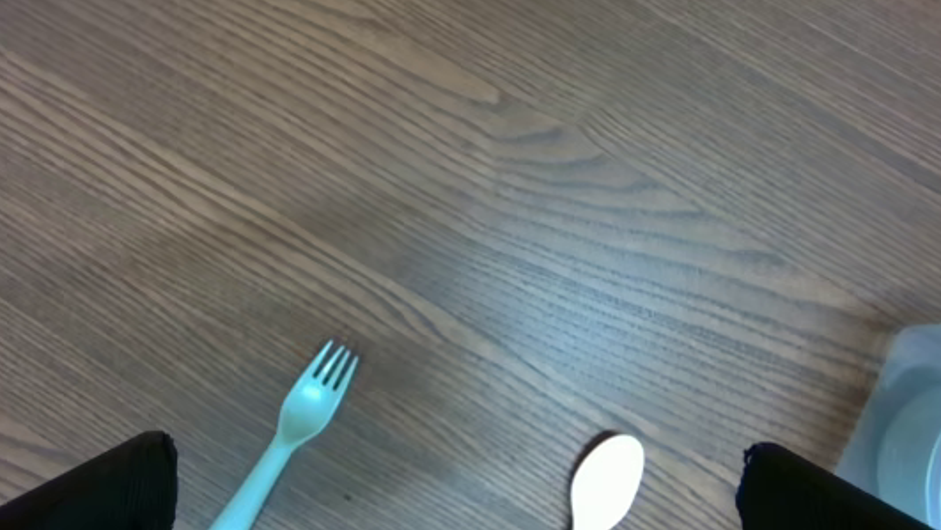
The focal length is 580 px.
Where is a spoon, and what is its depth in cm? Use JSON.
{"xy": [608, 475], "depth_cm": 30.5}
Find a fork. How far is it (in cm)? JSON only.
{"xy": [316, 392], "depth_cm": 29.8}
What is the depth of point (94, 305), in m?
0.30
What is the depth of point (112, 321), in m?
0.30
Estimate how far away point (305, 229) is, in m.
0.31
